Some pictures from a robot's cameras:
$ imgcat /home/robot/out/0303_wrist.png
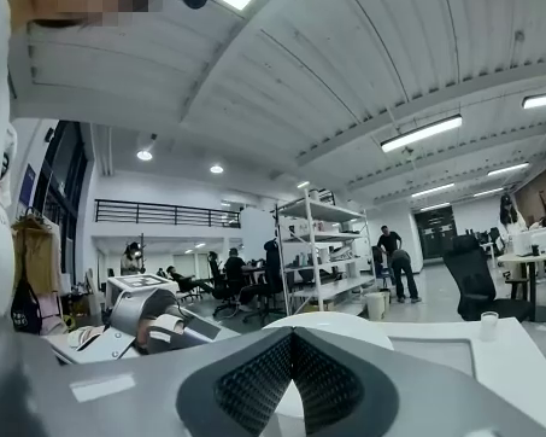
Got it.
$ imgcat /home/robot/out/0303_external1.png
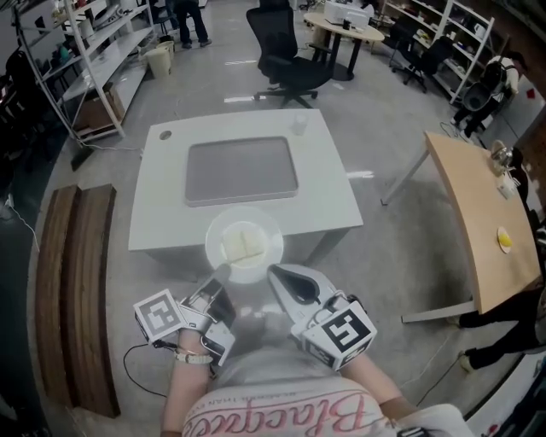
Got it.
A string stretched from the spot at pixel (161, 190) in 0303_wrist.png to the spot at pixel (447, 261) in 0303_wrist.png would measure 21.6ft.
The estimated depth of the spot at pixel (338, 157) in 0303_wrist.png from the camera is 8.4ft.
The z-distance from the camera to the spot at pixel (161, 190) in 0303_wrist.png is 17.6ft.
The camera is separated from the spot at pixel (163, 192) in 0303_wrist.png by 17.8ft.
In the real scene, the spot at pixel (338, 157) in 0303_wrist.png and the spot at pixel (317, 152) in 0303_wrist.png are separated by 1.7ft, point to point.
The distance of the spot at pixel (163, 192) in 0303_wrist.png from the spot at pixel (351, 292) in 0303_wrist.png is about 19.1ft.
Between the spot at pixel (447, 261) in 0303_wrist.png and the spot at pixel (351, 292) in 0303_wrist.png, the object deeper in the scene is the spot at pixel (351, 292) in 0303_wrist.png.
